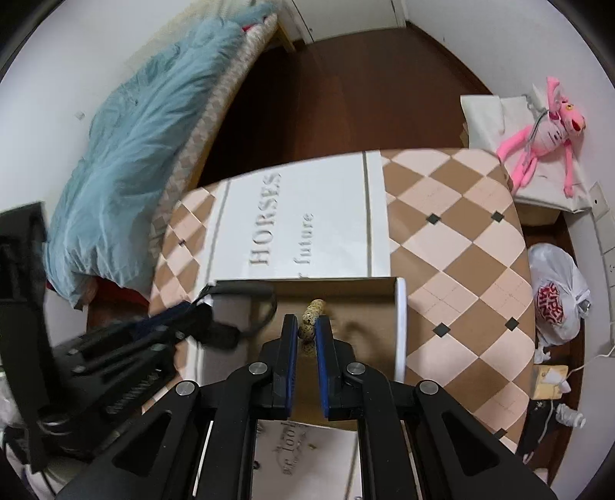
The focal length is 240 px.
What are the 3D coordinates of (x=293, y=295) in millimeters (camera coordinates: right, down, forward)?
(-14, 36, 252)

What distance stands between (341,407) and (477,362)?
0.20 m

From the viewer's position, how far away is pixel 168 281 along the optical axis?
14.06 inches

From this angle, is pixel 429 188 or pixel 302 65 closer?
pixel 429 188

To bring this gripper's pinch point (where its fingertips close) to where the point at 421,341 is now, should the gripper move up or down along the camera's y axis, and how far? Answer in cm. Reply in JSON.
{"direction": "down", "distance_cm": 4.1}

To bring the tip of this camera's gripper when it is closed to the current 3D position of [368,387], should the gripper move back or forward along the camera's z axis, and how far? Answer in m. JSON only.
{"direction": "back", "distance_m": 0.063}

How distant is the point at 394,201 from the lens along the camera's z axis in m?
0.26

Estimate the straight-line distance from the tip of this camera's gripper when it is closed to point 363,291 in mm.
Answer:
97

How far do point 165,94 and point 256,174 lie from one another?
0.51 metres

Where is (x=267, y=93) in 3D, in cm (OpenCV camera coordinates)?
(-25.5, -111.0, 126.4)

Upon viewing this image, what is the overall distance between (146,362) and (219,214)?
1.004 feet

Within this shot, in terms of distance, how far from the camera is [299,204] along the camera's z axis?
30.4cm

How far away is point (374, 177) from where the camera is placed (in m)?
0.28

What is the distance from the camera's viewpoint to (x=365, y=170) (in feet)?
0.93

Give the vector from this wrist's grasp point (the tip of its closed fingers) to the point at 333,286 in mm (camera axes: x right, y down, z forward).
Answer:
(23, -15, 73)

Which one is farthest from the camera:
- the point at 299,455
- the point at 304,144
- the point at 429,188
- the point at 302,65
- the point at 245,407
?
the point at 302,65

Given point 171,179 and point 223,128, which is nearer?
point 171,179

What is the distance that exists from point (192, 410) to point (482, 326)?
0.24 metres

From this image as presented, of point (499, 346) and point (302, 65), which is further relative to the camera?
point (302, 65)

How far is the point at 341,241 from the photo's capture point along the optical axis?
0.874ft

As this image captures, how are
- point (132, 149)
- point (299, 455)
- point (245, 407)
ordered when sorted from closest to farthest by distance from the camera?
point (245, 407), point (299, 455), point (132, 149)

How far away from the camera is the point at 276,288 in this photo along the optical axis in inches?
8.82

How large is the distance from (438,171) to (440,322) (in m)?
0.18

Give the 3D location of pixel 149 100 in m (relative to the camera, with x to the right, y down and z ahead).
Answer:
(-0.517, -0.531, 0.516)

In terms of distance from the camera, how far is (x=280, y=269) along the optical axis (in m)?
0.28

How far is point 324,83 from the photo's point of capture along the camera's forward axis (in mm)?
1095

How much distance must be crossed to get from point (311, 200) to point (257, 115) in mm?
1230
